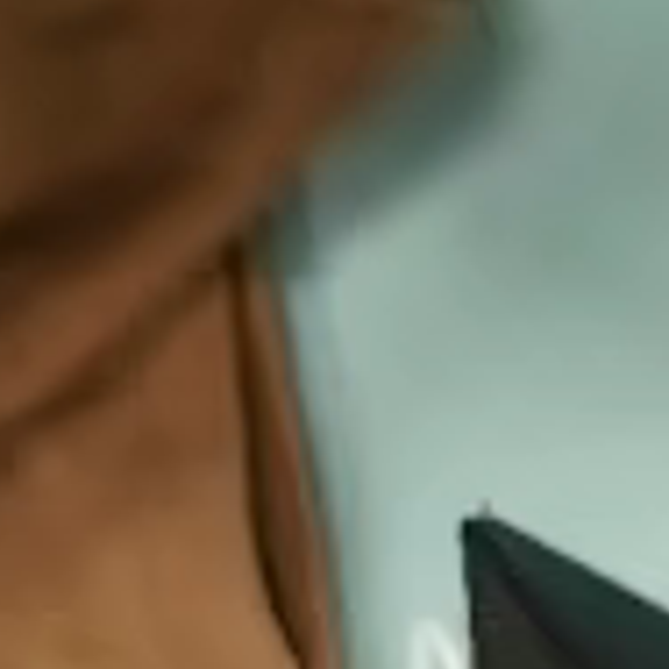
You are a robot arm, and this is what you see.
Operator: Estimate the distance from the camera to the spot at (366, 117). Tell me briefly.
Robot: Around 197mm.
Operator: The spot at (501, 658) vs the spot at (323, 508): is the first one nearer the camera? Return a boolean.
Robot: True
Operator: What's the range from the camera to the spot at (565, 288)? Tell me briefly.
Robot: Maybe 192mm.
Operator: What depth does the camera see the spot at (622, 423) at? Tell me briefly.
Robot: About 196mm from the camera.
Operator: How far does the spot at (423, 444) lie from the point of view of this shot? Tell me briefly.
Robot: The spot at (423, 444) sits about 212mm away.
Operator: Could you estimate how far the spot at (295, 110) is from the camera? Tell me briefly.
Robot: The depth is 197mm.
Operator: Report the point-to-point distance between the spot at (622, 423) and the spot at (295, 110). Tell me briefly.
Robot: They're about 53mm apart.
